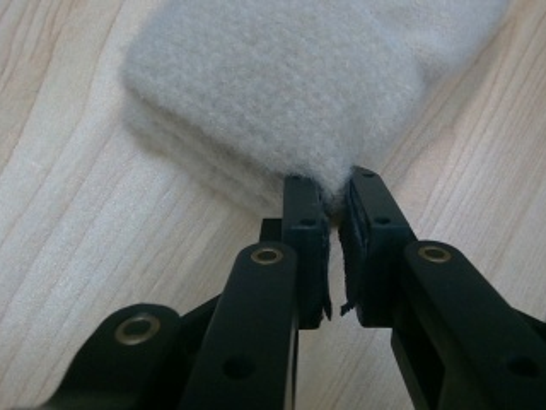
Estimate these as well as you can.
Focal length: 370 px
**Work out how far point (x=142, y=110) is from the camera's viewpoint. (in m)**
That's 0.125 meters.

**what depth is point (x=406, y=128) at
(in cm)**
Its depth is about 13.0 centimeters.

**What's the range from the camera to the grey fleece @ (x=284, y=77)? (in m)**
I'd say 0.098 meters.

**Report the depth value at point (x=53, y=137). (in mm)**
Maybe 130 millimeters.

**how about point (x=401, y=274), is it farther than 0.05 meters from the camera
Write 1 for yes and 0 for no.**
1

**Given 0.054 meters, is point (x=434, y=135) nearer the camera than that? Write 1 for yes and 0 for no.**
0

